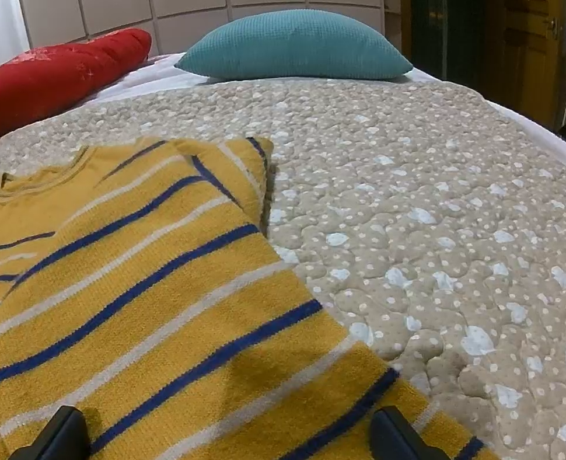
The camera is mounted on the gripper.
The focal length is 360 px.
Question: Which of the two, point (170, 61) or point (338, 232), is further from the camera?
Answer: point (170, 61)

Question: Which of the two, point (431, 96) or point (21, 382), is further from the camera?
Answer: point (431, 96)

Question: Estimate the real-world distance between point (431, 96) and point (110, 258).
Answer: 20.6 inches

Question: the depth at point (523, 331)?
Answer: 5.5 inches

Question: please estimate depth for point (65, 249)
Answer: 5.9 inches

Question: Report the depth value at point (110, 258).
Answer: 5.8 inches

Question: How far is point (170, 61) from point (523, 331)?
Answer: 46.3 inches

